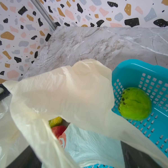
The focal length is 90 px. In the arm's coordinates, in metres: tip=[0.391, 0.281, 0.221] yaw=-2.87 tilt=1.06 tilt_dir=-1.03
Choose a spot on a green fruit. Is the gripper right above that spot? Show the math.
Green fruit: pixel (135, 103)
Spot straight below the gripper: (115, 139)
Offset right in the picture ≈ 0.063 m
Offset up in the picture ≈ 0.061 m
Picture right, in the arm's axes = (cos(yaw), sin(yaw)) = (cos(-2.87), sin(-2.87)) = (-0.963, -0.268)
Picture up, in the arm's axes = (-sin(yaw), cos(yaw)) = (0.268, -0.963)
Move = offset right * picture right + offset up * picture up = 0.063 * (-0.963, -0.268) + 0.061 * (0.268, -0.963) = (-0.044, -0.076) m
New position = tip + move = (0.391, 0.281) + (-0.044, -0.076) = (0.347, 0.205) m
Distance to move = sqrt((-0.044)^2 + (-0.076)^2) = 0.088 m
Lined up (within 0.02 m)? 0.088 >= 0.02, so no
